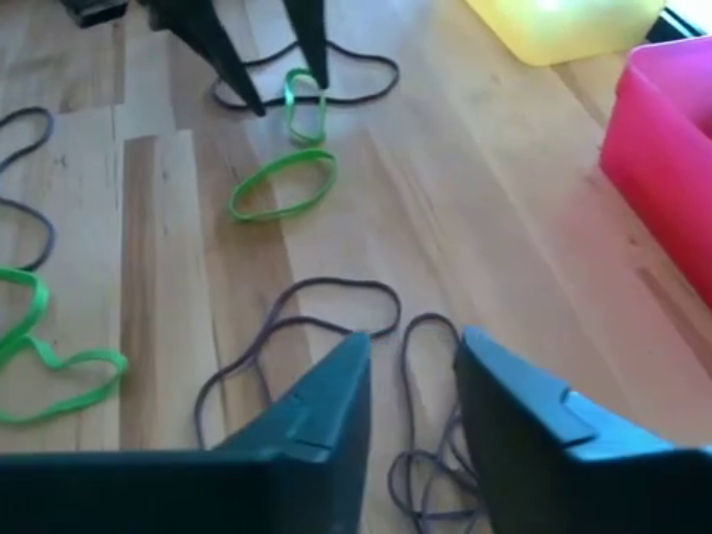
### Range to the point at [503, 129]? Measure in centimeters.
31.8

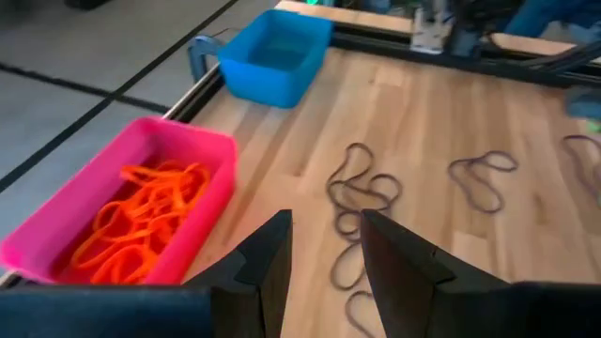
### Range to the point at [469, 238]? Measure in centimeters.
32.0

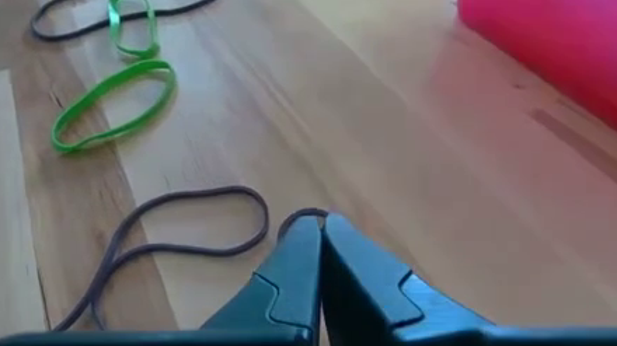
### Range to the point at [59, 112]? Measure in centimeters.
23.1

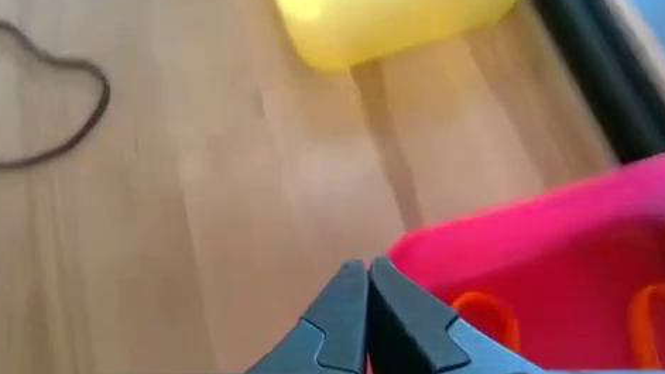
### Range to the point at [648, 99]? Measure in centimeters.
18.6

